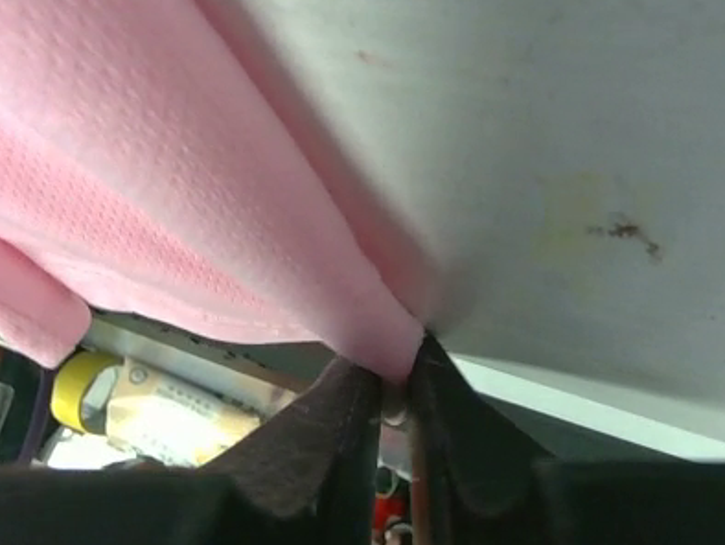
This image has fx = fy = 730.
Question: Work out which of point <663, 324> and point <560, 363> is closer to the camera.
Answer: Point <663, 324> is nearer.

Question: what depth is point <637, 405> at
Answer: Around 0.126 m.

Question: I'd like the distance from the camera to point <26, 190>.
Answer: Depth: 0.120 m.

